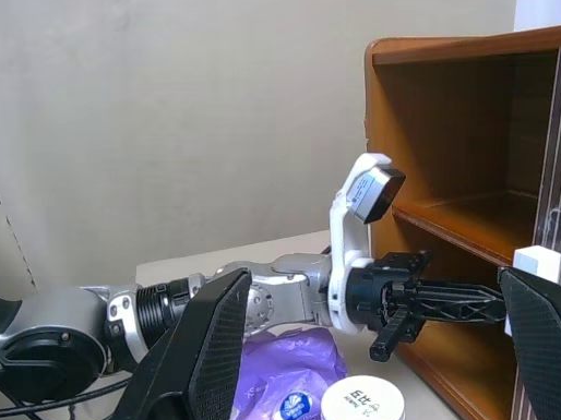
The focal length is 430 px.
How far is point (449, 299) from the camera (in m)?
0.285
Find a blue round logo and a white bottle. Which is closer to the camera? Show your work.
Blue round logo: at (296, 405), depth ≈ 35.0 cm
White bottle: at (361, 406), depth ≈ 27.8 cm
Compare the depths: 27.8 < 35.0
Closer to the camera: white bottle
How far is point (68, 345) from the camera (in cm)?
27.0
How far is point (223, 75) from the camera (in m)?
0.879
